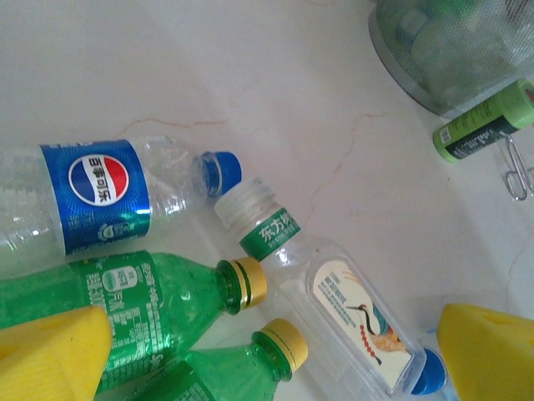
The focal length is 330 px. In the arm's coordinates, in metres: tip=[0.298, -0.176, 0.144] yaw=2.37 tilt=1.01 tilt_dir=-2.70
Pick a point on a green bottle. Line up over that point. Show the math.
Green bottle: pixel (162, 300)
Going straight down, the gripper lands at: (192, 340)
Error right in the picture ≈ -0.019 m
Error up in the picture ≈ 0.015 m
Picture right, in the arm's axes = (cos(yaw), sin(yaw)) = (cos(2.37), sin(2.37)) = (-0.717, 0.697)
Picture up, in the arm's axes = (-sin(yaw), cos(yaw)) = (-0.697, -0.717)
Move = error right · picture right + error up · picture up = -0.019 · (-0.717, 0.697) + 0.015 · (-0.697, -0.717) = (0.003, -0.024) m
Target = tip + move = (0.298, -0.176) + (0.003, -0.024) = (0.301, -0.200) m
Length of the move = √(0.003² + (-0.024)²) = 0.024 m
Lined up before moving (within 0.02 m)? 0.024 ≥ 0.02, so no
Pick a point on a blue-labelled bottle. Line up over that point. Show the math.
Blue-labelled bottle: pixel (73, 198)
Going straight down, the gripper lands at: (192, 340)
Error right in the picture ≈ -0.064 m
Error up in the picture ≈ 0.057 m
Picture right, in the arm's axes = (cos(yaw), sin(yaw)) = (cos(2.37), sin(2.37)) = (-0.717, 0.697)
Picture up, in the arm's axes = (-sin(yaw), cos(yaw)) = (-0.697, -0.717)
Move = error right · picture right + error up · picture up = -0.064 · (-0.717, 0.697) + 0.057 · (-0.697, -0.717) = (0.006, -0.085) m
Target = tip + move = (0.298, -0.176) + (0.006, -0.085) = (0.304, -0.261) m
Length of the move = √(0.006² + (-0.085)²) = 0.085 m
Lined up before moving (within 0.02 m)? 0.085 ≥ 0.02, so no
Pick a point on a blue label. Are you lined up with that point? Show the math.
Blue label: pixel (97, 177)
Going straight down, the gripper lands at: (192, 340)
Error right in the picture ≈ -0.057 m
Error up in the picture ≈ 0.070 m
Picture right, in the arm's axes = (cos(yaw), sin(yaw)) = (cos(2.37), sin(2.37)) = (-0.717, 0.697)
Picture up, in the arm's axes = (-sin(yaw), cos(yaw)) = (-0.697, -0.717)
Move = error right · picture right + error up · picture up = -0.057 · (-0.717, 0.697) + 0.070 · (-0.697, -0.717) = (-0.008, -0.090) m
Target = tip + move = (0.298, -0.176) + (-0.008, -0.090) = (0.290, -0.266) m
Length of the move = √((-0.008)² + (-0.090)²) = 0.090 m
Lined up (within 0.02 m)? 0.090 ≥ 0.02, so no
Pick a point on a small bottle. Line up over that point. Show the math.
Small bottle: pixel (503, 114)
Going straight down, the gripper lands at: (192, 340)
Error right in the picture ≈ 0.306 m
Error up in the picture ≈ 0.231 m
Picture right, in the arm's axes = (cos(yaw), sin(yaw)) = (cos(2.37), sin(2.37)) = (-0.717, 0.697)
Picture up, in the arm's axes = (-sin(yaw), cos(yaw)) = (-0.697, -0.717)
Move = error right · picture right + error up · picture up = 0.306 · (-0.717, 0.697) + 0.231 · (-0.697, -0.717) = (-0.380, 0.048) m
Target = tip + move = (0.298, -0.176) + (-0.380, 0.048) = (-0.082, -0.128) m
Length of the move = √((-0.380)² + 0.048²) = 0.383 m
Lined up before moving (within 0.02 m)? 0.383 ≥ 0.02, so no
